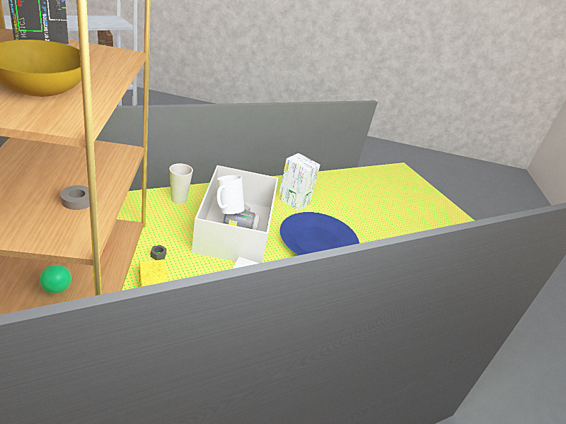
Is the distance from the camera to the box at (298, 181) greater than the distance to the nut at (160, 254)? (yes/no)
yes
What is the distance between the camera and the cup at (180, 182)?
4.7 feet
Give me the depth of the point at (136, 124).
5.5 feet
How distant is the cup at (180, 182) from the nut at (160, 254)?
0.9 feet
Give the depth of the point at (290, 244) relative to the camera.
4.6 feet
Compare the depth of the point at (52, 332) and the point at (233, 195); which is closer to the camera?
the point at (52, 332)
what is distance between the box at (298, 181) and the point at (134, 230)
1.8 feet
How much further from the lens than the point at (134, 230) is the point at (245, 189)?
0.7 feet
